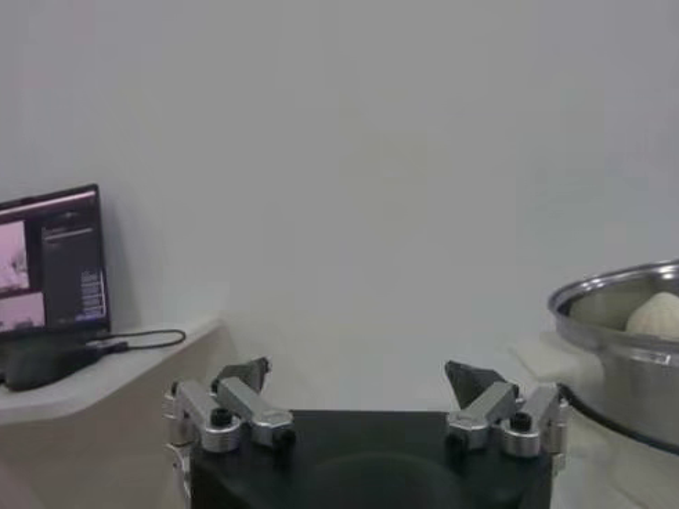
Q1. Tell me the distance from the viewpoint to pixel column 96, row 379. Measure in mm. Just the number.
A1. 498

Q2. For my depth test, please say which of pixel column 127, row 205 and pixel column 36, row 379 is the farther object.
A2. pixel column 127, row 205

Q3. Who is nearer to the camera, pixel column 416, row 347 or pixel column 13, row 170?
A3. pixel column 416, row 347

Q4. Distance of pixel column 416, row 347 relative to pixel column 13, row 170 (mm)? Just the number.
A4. 799

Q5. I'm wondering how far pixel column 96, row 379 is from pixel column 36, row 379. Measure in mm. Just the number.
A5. 65

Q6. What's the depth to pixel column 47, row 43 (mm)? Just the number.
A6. 810

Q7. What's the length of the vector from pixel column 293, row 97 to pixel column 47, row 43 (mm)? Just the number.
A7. 473

